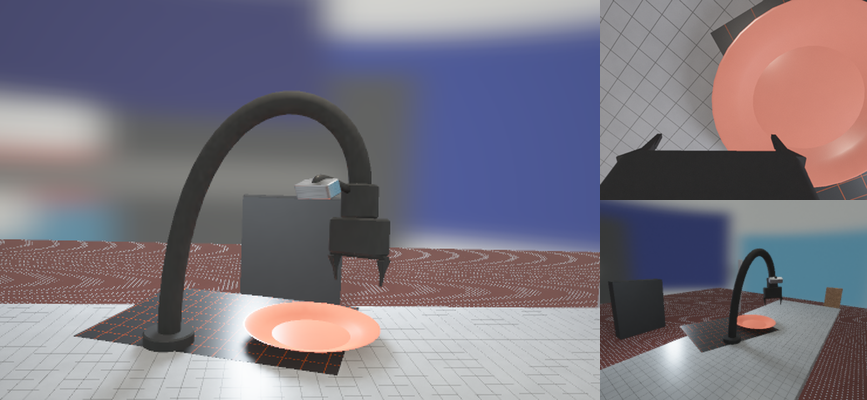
[request] I want to know how far the plate at pixel (799,86) is from pixel (615,34). In cm, please. Digits only.
[reply] 25.9
[request] I want to know how far pixel (709,69) is from pixel (773,55). In cm, please. Digits only.
[reply] 8.8
[request] I want to know how far pixel (722,125) is from pixel (773,89). In cm, please. Digits only.
[reply] 8.6
[request] I want to know how far pixel (821,25) is from pixel (624,15). In cm, please. Digits only.
[reply] 25.0
[request] From this vantage point, how far off is the plate at pixel (799,86) in cm? Digits only.
[reply] 27.4
[request] depth from camera for pixel (709,69)
In cm, please. Digits only.
[reply] 28.0
